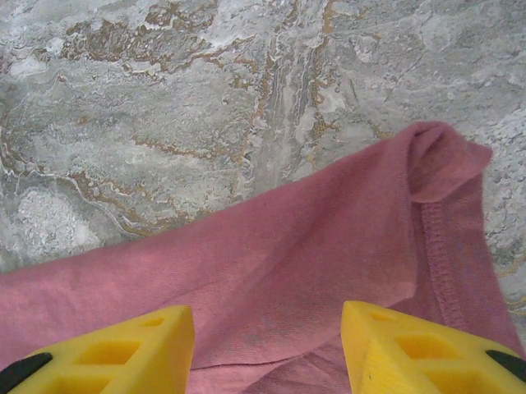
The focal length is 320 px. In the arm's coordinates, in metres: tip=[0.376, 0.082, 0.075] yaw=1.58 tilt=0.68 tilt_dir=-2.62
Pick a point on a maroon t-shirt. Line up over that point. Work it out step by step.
Maroon t-shirt: at (288, 254)
Spot straight below the gripper: (309, 292)
Gap right in the picture ~ -0.010 m
Gap up in the picture ~ 0.016 m
Picture right, in the arm's axes = (cos(yaw), sin(yaw)) = (cos(1.58), sin(1.58)) = (-0.009, 1.000)
Picture up, in the arm's axes = (-sin(yaw), cos(yaw)) = (-1.000, -0.009)
Move = gap right * picture right + gap up * picture up = -0.010 * (-0.009, 1.000) + 0.016 * (-1.000, -0.009) = (-0.016, -0.010) m
New position = tip + move = (0.376, 0.082) + (-0.016, -0.010) = (0.360, 0.072) m
Length of the move = sqrt((-0.016)**2 + (-0.010)**2) = 0.019 m
Lined up to begin with (within 0.02 m)? 0.019 < 0.02, so yes
